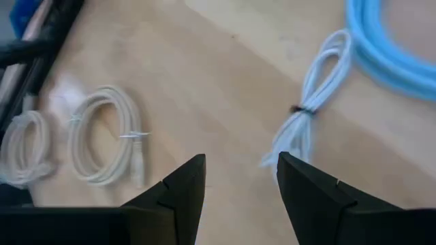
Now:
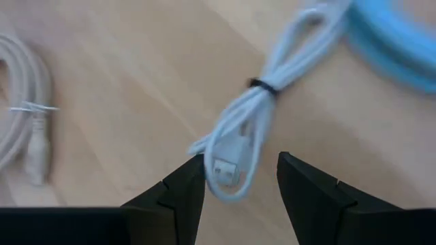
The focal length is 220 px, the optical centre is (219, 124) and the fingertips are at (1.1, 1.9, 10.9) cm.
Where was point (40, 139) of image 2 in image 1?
[139, 157]
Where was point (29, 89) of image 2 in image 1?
[130, 121]
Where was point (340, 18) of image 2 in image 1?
[350, 52]
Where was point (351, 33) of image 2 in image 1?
[361, 62]
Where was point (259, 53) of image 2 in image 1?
[295, 83]
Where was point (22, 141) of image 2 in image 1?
[127, 159]
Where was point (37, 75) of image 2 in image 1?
[132, 111]
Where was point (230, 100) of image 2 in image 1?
[280, 123]
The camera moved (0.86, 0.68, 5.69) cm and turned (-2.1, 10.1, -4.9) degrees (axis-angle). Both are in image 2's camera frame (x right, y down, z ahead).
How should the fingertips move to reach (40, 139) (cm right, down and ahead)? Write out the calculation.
Match in image 1: (139, 157)
Lens distortion: small
Without the rotation = (139, 157) rotated by (2.1, -10.1, 4.9) degrees = (90, 142)
Shift in x = 90 - 40 = 50 px
Pixels from centre = 90 - 219 = -129 px
Depth = (focal length * move right - pixels from centre * move ahead) / shift = (220 * 0.86 - (-129) * 5.69) / 50 = (189.2 - (-734.01)) / 50 = 923.21 / 50 = 18.5 cm
Right of the camera ~ -15.2 cm
Down from the camera ~ 1.3 cm
Offset = (right, down, depth) - fingertips = (-15.2, 1.3, 18.5) - (1.1, 1.9, 10.9) = (-16.3, -0.6, 7.6) cm
Would the fingertips close on that exact spot? no
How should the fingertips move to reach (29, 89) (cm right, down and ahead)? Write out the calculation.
Match in image 1: (130, 121)
Lens distortion: small
Without the rotation = (130, 121) rotated by (2.1, -10.1, 4.9) degrees = (82, 102)
Shift in x = 82 - 29 = 53 px
Pixels from centre = 82 - 219 = -137 px
Depth = (focal length * move right - pixels from centre * move ahead) / shift = (220 * 0.86 - (-137) * 5.69) / 53 = (189.2 - (-779.53)) / 53 = 968.73 / 53 = 18.3 cm
Right of the camera ~ -16.0 cm
Down from the camera ~ -2.9 cm
Offset = (right, down, depth) - fingertips = (-16.0, -2.9, 18.3) - (1.1, 1.9, 10.9) = (-17.1, -4.8, 7.4) cm
Would the fingertips close on that exact spot? no
